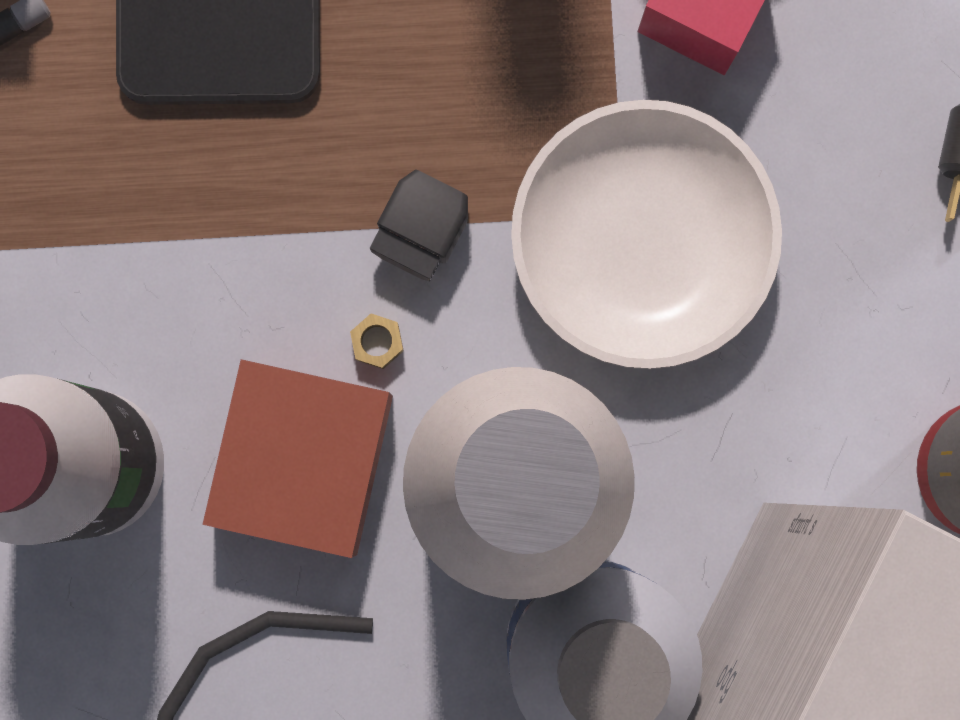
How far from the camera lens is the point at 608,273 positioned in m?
0.602

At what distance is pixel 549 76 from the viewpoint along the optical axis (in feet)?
2.005

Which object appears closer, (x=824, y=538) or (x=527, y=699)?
(x=824, y=538)

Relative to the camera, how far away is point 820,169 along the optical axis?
609 mm

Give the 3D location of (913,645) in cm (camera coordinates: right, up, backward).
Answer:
(9.6, -6.3, -39.6)

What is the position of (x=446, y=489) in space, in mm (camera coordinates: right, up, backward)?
(-8, -31, -431)

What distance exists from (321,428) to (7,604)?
0.124 meters

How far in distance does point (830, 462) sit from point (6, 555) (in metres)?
0.278

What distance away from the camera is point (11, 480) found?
1.574 ft

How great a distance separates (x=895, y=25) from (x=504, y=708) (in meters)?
0.266

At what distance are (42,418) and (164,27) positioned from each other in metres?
0.168

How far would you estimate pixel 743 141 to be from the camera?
1.931ft

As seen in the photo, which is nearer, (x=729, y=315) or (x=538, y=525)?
(x=538, y=525)

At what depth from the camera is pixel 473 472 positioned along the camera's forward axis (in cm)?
37.1

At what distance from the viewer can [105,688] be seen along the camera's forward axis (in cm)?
59.7

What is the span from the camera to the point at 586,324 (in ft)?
1.951

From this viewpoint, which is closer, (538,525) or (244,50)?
(538,525)
